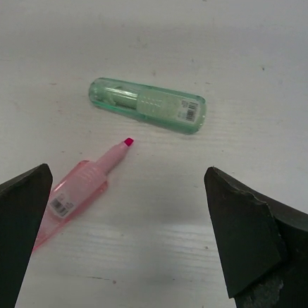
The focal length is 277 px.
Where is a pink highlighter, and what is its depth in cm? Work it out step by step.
Location: (77, 194)
Endpoints: (64, 176), (91, 203)
Size in the image = √((91 - 64)² + (203 - 176)²) = 38 px
True size ≈ 2.7 cm
Depth = focal length × true size / size in the image = 277 × 2.7 / 38 = 19.7 cm
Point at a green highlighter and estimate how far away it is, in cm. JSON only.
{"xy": [146, 106], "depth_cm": 19.7}
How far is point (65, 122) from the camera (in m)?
0.21
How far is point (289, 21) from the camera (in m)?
0.21
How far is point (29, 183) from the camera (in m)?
0.12
